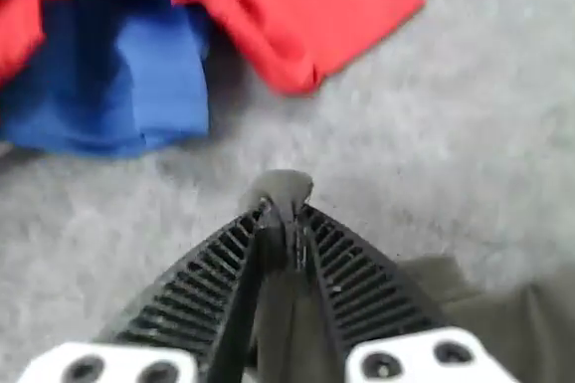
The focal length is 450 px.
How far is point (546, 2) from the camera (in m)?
0.257
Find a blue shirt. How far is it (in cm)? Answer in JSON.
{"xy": [109, 75], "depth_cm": 19.7}
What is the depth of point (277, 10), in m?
0.198
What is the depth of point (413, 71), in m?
0.229
